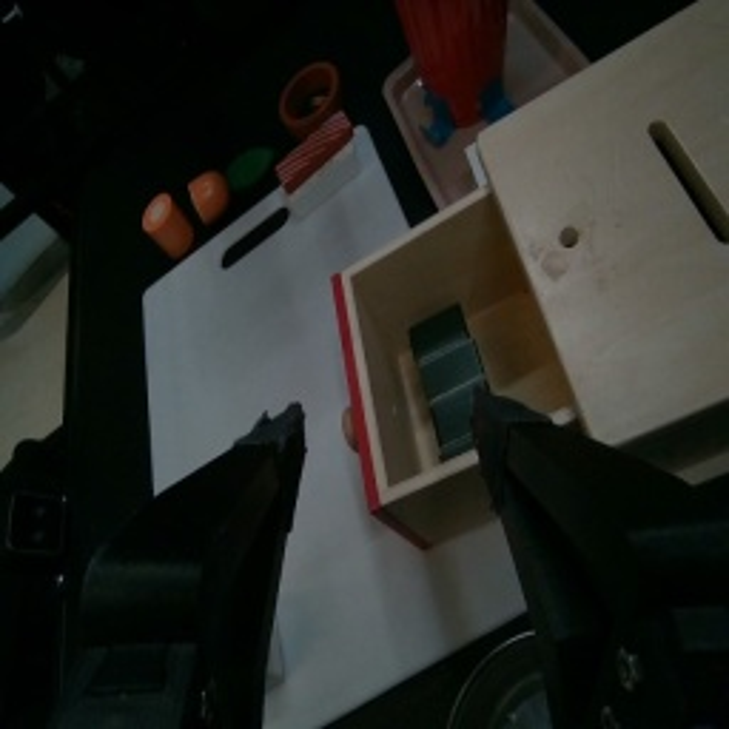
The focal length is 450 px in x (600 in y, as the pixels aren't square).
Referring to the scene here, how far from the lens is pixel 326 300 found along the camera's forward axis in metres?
0.404

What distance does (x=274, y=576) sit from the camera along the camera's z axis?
114 millimetres

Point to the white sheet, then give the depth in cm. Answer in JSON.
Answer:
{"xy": [246, 371], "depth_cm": 40.8}

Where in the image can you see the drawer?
[431,400]

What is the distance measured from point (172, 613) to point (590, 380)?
166 millimetres

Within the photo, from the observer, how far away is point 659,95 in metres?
0.214

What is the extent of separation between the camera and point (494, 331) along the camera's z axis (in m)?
0.324

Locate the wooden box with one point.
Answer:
(613, 257)

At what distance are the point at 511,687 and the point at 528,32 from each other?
1.289 feet

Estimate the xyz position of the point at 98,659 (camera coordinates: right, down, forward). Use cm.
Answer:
(-4.3, 3.5, 7.0)

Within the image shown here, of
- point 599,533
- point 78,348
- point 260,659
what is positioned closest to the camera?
point 599,533

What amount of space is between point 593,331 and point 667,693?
0.139 metres

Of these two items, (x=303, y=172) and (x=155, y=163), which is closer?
(x=303, y=172)

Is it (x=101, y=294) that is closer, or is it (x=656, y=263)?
(x=656, y=263)

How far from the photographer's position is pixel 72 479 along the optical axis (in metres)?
0.446

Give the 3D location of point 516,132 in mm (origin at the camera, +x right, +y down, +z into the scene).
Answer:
(79, -91, 235)

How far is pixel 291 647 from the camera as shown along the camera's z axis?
0.304 meters

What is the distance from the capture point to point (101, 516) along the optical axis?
16.25 inches

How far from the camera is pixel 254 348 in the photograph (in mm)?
415

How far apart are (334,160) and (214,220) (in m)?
0.169
